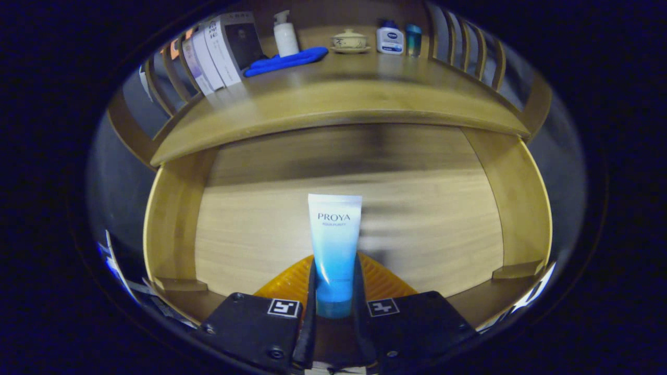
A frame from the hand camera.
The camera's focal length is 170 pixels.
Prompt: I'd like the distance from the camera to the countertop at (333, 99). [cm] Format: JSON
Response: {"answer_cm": 11.4}

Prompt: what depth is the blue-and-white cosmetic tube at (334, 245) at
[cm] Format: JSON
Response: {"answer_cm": 12.0}

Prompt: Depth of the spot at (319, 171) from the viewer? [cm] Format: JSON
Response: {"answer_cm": 22.3}

